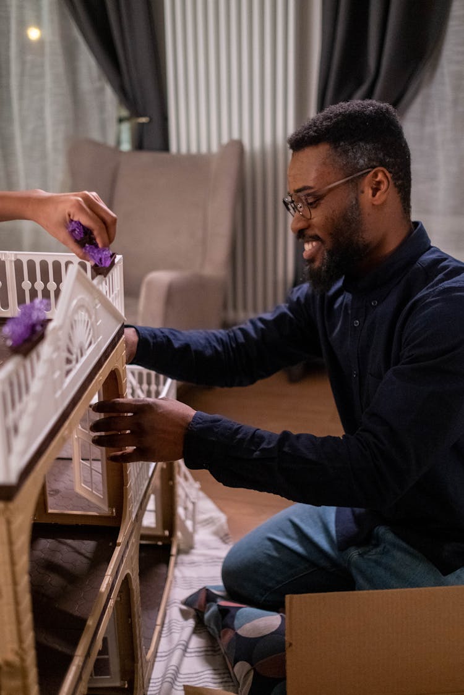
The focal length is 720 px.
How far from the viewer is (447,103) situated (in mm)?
2828

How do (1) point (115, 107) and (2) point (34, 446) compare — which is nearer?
(2) point (34, 446)

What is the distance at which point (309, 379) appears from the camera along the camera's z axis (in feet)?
10.7

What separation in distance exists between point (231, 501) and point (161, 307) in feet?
2.42

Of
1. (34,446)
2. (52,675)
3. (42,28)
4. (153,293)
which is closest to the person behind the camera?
(34,446)

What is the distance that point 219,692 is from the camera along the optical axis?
115 centimetres

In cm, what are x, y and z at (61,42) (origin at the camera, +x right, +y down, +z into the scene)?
(-77, -138, 325)

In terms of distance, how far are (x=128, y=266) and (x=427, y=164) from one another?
1.30 meters

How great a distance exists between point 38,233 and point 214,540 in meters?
1.95

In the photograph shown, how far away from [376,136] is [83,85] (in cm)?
231

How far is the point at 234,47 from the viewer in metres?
3.06

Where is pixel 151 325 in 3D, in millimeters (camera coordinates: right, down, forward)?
(-286, -77, 2576)

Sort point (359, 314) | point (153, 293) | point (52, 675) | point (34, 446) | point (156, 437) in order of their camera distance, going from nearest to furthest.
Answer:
point (34, 446) < point (52, 675) < point (156, 437) < point (359, 314) < point (153, 293)

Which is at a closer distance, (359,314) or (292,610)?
(292,610)

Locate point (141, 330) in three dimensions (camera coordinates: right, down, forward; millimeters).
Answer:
(-188, -36, 1497)

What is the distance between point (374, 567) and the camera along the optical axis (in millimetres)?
1415

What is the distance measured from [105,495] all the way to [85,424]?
53 centimetres

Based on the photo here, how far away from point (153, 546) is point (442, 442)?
3.10ft

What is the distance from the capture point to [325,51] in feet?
9.43

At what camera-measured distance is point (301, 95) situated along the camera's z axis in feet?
10.2

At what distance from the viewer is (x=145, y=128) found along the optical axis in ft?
10.9

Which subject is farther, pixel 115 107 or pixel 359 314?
pixel 115 107

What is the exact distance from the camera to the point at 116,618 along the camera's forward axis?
1274 millimetres
